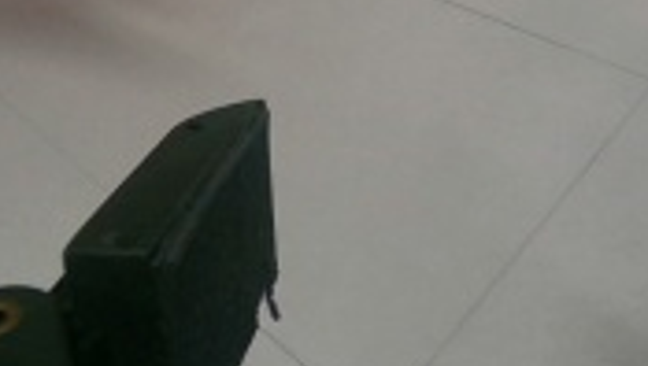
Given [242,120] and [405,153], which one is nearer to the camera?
[242,120]

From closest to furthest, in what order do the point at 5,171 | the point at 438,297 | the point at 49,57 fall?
1. the point at 438,297
2. the point at 5,171
3. the point at 49,57

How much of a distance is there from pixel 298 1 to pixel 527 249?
0.111 m

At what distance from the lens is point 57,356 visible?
66 millimetres

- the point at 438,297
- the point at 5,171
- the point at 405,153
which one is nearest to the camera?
the point at 438,297

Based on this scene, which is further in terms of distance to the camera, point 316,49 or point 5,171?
point 5,171

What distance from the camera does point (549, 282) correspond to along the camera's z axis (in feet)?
0.502

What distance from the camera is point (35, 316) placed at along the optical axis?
71mm

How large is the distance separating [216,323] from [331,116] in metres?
0.124

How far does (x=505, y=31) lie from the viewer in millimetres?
195

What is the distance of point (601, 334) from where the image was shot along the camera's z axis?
143mm

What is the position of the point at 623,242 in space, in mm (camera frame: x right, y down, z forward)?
(58, 12, 151)

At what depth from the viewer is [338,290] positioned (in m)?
0.172

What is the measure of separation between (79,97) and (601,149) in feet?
0.506

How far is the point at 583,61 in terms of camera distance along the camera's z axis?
0.588 feet

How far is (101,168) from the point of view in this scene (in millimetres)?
225

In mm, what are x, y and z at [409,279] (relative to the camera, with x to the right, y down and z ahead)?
(18, 20, 167)

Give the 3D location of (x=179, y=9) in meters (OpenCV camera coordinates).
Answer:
(-0.044, -0.054, 0.255)

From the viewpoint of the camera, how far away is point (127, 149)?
0.740ft

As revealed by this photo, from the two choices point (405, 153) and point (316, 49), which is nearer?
point (405, 153)

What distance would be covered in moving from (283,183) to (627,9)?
0.093 m

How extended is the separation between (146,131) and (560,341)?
129 millimetres

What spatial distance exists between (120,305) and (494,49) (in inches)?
5.56
